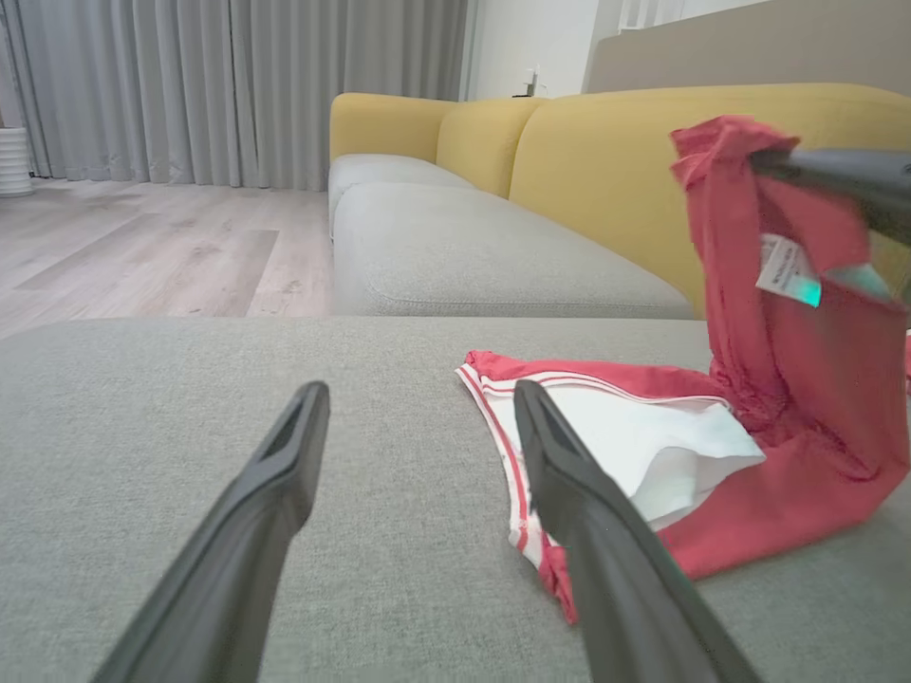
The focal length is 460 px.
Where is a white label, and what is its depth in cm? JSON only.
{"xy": [785, 278], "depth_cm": 23.7}
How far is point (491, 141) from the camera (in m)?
1.771
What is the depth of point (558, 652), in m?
0.181
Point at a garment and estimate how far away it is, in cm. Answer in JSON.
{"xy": [806, 376], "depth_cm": 25.4}
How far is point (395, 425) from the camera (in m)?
0.291
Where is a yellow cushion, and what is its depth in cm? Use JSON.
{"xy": [595, 181], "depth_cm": 111.1}
